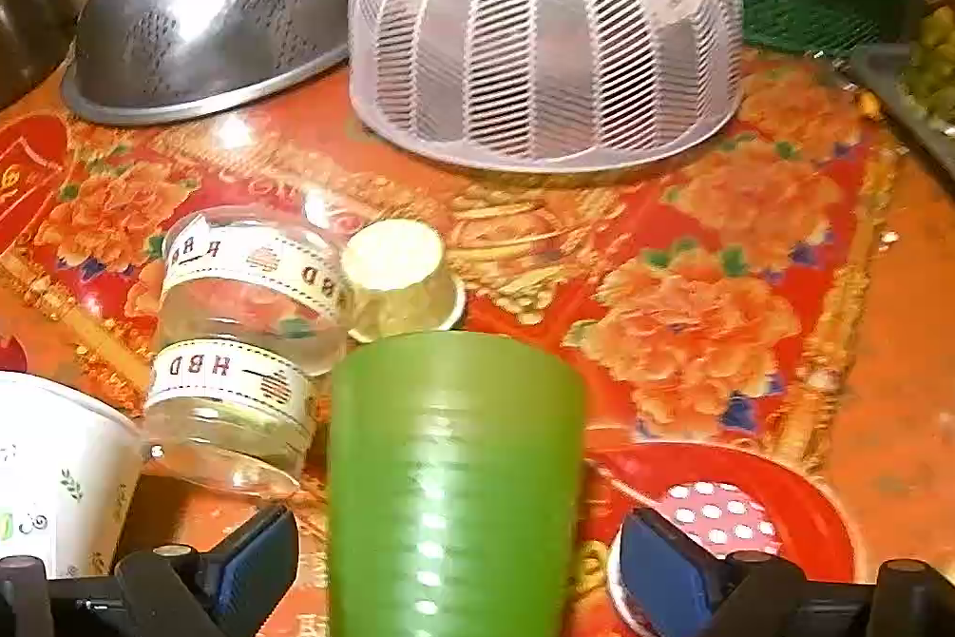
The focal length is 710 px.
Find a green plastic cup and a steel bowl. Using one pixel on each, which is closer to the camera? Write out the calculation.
Green plastic cup: at (455, 434), depth ≈ 16.1 cm
Steel bowl: at (228, 13), depth ≈ 37.7 cm
Comparison: 16.1 < 37.7
Answer: green plastic cup
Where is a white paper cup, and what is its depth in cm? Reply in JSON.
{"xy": [43, 472], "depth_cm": 17.0}
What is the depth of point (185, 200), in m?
0.333
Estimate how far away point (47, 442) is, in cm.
17.3
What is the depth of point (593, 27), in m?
0.276
